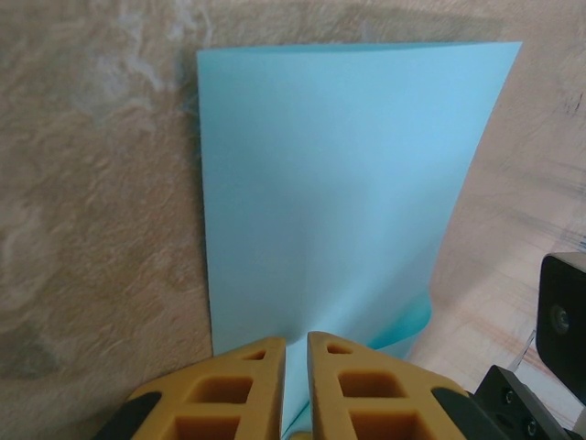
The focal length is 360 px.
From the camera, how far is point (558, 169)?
224mm

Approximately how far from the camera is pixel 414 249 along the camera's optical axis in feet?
0.404

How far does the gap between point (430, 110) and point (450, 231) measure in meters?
0.066

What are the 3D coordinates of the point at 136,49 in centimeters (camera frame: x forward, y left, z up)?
(4.4, 1.9, 2.1)

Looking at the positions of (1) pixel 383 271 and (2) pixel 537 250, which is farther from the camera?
(2) pixel 537 250

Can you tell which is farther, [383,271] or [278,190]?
[383,271]

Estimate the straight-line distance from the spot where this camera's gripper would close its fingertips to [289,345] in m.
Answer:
0.002

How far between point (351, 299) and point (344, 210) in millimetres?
35

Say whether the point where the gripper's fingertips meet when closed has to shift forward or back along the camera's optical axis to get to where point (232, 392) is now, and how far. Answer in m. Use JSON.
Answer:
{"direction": "back", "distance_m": 0.021}

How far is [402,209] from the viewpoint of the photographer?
0.105 metres

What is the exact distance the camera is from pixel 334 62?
0.063 meters

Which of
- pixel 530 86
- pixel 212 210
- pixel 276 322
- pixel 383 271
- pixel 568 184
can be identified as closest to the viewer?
pixel 212 210

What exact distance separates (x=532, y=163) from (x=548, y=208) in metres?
0.098

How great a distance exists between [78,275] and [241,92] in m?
0.036

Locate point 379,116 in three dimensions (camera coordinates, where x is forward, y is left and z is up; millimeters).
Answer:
(79, -20, 22)

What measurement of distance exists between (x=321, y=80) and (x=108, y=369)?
0.062 metres

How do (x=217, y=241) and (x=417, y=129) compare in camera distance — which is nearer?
(x=217, y=241)

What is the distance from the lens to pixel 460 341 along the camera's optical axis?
23.6 cm

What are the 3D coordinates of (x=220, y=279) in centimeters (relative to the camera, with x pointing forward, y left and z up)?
(6.9, 1.3, -1.2)

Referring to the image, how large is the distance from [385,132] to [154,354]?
0.221ft

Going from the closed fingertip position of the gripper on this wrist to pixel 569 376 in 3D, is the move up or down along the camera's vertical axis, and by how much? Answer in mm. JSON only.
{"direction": "down", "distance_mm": 20}

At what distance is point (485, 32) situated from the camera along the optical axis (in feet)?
0.319

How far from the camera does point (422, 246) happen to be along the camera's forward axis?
12.7 centimetres

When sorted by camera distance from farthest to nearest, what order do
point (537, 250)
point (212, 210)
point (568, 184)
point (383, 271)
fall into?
point (537, 250), point (568, 184), point (383, 271), point (212, 210)

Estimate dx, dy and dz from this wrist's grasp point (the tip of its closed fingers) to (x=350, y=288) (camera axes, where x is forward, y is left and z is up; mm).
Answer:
(10, -17, 14)

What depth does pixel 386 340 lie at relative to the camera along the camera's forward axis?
0.470ft

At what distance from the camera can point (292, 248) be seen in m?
0.078
